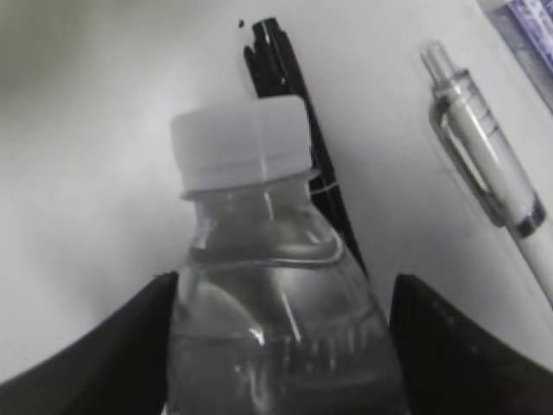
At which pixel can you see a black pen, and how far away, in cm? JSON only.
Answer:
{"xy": [331, 197], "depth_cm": 12.9}

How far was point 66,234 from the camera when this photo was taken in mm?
133

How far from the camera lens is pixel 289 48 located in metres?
0.123

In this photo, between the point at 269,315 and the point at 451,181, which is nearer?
the point at 269,315

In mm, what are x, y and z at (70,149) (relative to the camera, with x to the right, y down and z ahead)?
(-62, -13, 129)

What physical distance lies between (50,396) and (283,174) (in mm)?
65

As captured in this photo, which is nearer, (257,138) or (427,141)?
(257,138)

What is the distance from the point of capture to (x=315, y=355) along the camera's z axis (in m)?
0.087

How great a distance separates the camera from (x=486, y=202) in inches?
5.37

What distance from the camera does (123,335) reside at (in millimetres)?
85

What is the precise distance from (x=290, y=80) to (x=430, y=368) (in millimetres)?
82

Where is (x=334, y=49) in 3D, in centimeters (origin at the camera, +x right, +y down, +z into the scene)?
(1.7, -4.2, 12.7)

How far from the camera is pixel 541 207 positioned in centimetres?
13.6

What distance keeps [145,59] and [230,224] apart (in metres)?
0.058

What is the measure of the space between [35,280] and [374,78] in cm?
12.3

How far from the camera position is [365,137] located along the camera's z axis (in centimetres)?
13.2

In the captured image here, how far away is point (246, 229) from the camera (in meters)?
0.104

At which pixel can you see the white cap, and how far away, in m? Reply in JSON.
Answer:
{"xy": [238, 143], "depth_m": 0.104}
